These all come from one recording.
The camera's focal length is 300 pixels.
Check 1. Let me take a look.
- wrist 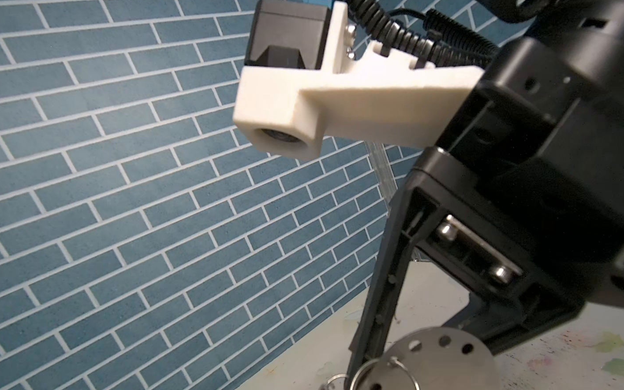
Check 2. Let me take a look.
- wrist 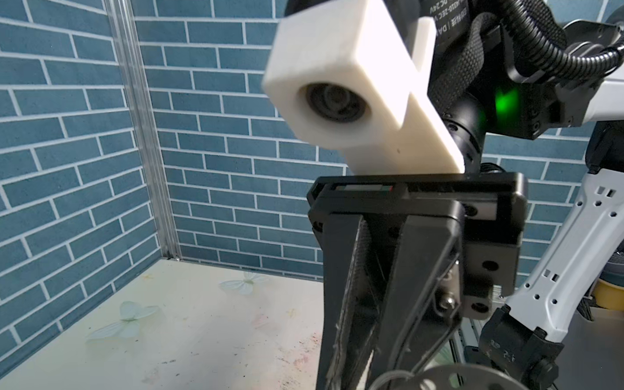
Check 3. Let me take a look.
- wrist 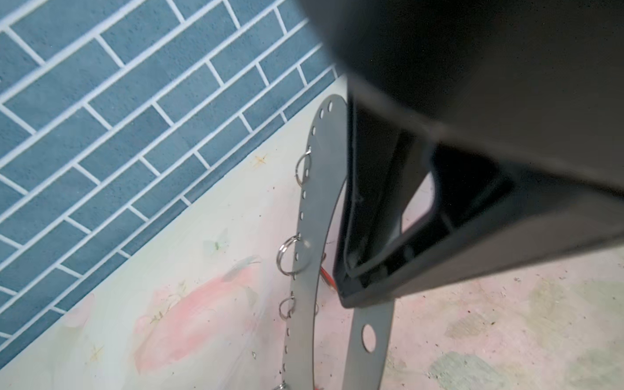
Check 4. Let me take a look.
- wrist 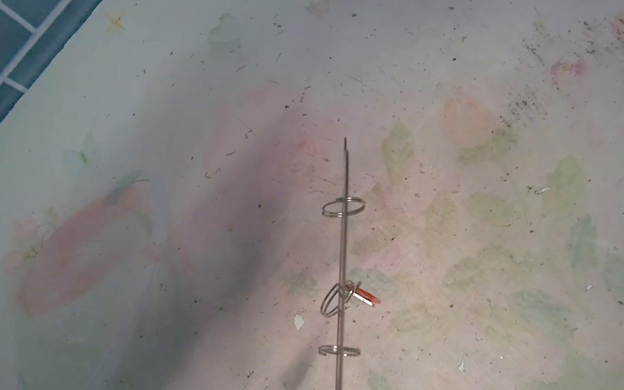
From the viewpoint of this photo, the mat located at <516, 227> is 23 cm away.
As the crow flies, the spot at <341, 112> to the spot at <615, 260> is 25 cm.
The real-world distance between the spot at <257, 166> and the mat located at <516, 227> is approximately 23 cm.
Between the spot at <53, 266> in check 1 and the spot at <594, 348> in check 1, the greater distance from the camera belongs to the spot at <53, 266> in check 1.
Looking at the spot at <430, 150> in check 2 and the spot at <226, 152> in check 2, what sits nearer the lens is the spot at <430, 150> in check 2.
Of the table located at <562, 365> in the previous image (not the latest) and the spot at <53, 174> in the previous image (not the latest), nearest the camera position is the table located at <562, 365> in the previous image (not the latest).
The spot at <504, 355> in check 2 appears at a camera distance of 35 cm.
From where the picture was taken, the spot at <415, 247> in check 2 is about 11 cm away.
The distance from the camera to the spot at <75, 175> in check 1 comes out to 54 cm.
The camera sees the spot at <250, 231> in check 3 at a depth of 40 cm.
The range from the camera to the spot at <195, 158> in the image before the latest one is 50 cm.
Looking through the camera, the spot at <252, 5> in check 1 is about 74 cm away.
